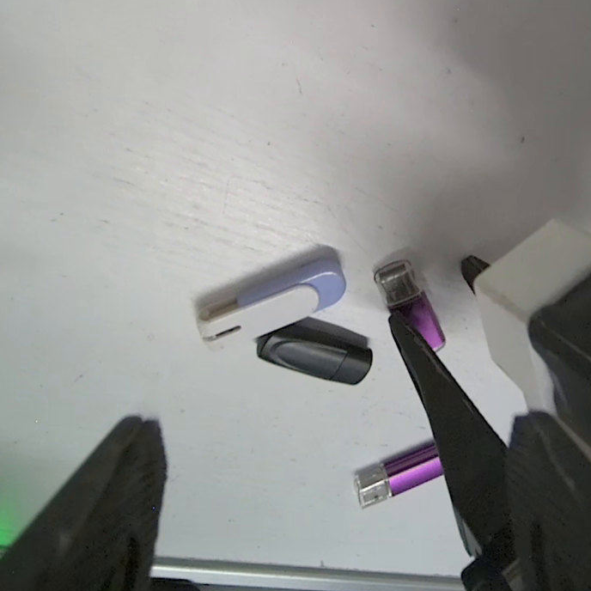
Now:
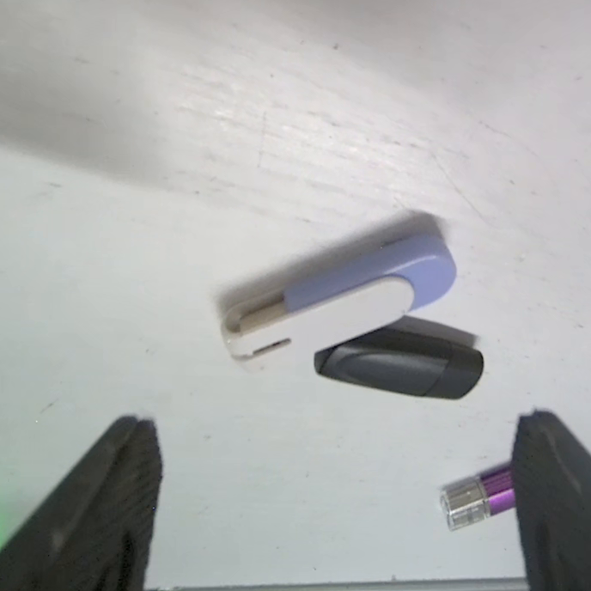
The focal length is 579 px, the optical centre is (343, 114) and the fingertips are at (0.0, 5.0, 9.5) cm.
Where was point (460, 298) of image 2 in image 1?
[349, 305]
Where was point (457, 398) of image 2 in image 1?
[354, 384]
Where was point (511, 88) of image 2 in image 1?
[373, 167]
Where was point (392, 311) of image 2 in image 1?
[304, 309]
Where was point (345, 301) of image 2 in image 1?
[274, 300]
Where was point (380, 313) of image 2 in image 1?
[297, 311]
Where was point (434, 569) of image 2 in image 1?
[355, 558]
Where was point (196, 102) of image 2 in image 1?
[189, 174]
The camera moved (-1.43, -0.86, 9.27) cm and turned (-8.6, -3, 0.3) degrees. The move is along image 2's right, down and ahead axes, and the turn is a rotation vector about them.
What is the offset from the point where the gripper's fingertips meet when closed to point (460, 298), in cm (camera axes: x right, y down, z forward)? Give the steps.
In image 1: (349, 305)
Lens distortion: small
With the camera's turn undone = (349, 305) rotated by (8.6, 3, -0.3) degrees = (379, 213)
Parallax in y = 213 - 298 = -85 px
Pixels from centre = 213 - 114 = 99 px
Depth = (focal length · move down - pixels from centre · move ahead) / parallax = (579 · (-0.86) - 99 · 9.27) / (-85) = (-497.94 - 917.73) / (-85) = -1415.67 / (-85) = 16.7 cm
Right of the camera ≈ 3.4 cm
Down from the camera ≈ 5.0 cm
From the fingertips = (right, down, depth) - fingertips = (3.4, 5.0, 16.7) - (0.0, 5.0, 9.5) = (3.4, 0.0, 7.2) cm
If I closed now, would that point be between the fingertips? no
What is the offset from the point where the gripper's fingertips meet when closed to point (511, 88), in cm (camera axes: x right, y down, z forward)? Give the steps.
In image 1: (373, 167)
Lens distortion: small
With the camera's turn undone = (373, 167) rotated by (8.6, 3, -0.3) degrees = (404, 80)
Parallax in x = 404 - 511 = -107 px
Pixels from centre = 404 - 343 = 61 px
Depth = (focal length · move right - pixels from centre · move ahead) / parallax = (579 · (-1.43) - 61 · 9.27) / (-107) = (-827.97 - 565.47) / (-107) = -1393.44 / (-107) = 13.0 cm
Right of the camera = (x - centre x) · depth / focal length = (511 - 343) · 13.0 / 579 = 3.8 cm
Down from the camera = (y - centre y) · depth / focal length = (88 - 114) · 13.0 / 579 = -0.6 cm
From the fingertips = (right, down, depth) - fingertips = (3.8, -0.6, 13.0) - (0.0, 5.0, 9.5) = (3.8, -5.6, 3.5) cm
If I closed now, would that point be between the fingertips? no
